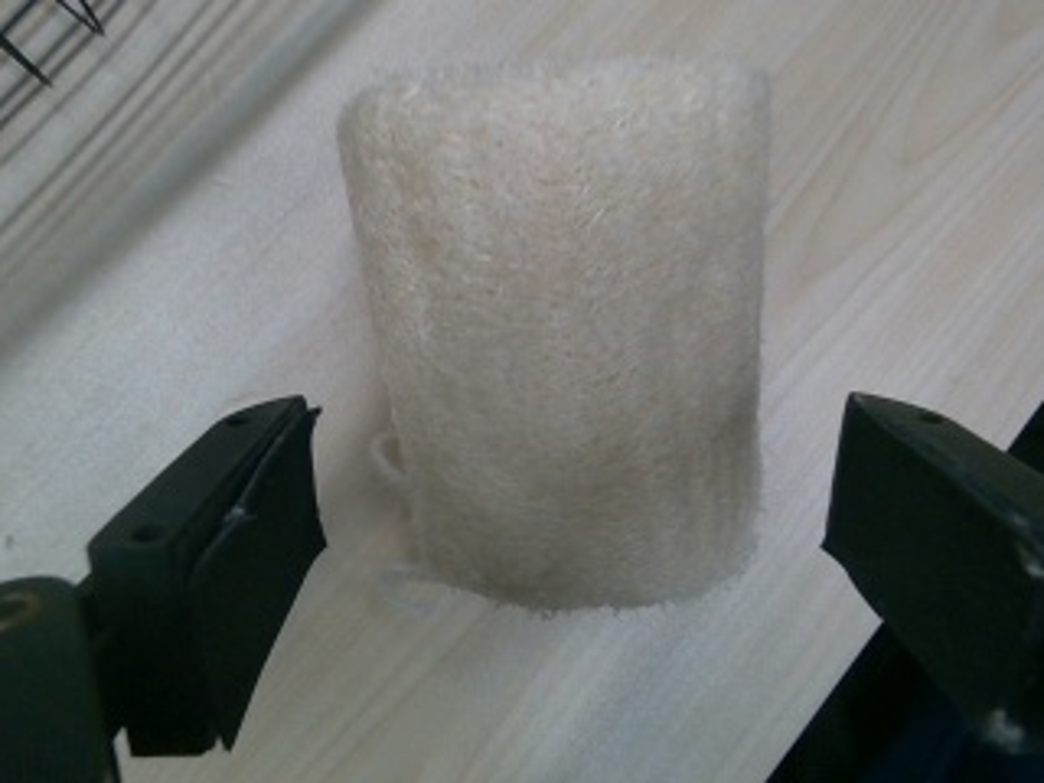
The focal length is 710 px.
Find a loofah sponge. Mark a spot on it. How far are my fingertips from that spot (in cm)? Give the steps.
Where the fingertips would meet: at (566, 438), depth ≈ 11.4 cm
Loofah sponge: at (566, 327), depth ≈ 9.1 cm
Ahead = object depth − fingertip depth = 9.1 − 11.4 = -2.3 cm
Right of the fingertips ≈ -0.2 cm
Down from the fingertips ≈ -1.6 cm
Straight-line distance = √(ahead² + right² + down²) = √((-2.3)² + (-0.2)² + (-1.6)²) = 2.8 cm
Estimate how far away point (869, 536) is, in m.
0.09
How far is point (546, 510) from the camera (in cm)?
9.6
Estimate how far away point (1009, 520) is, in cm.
6.8
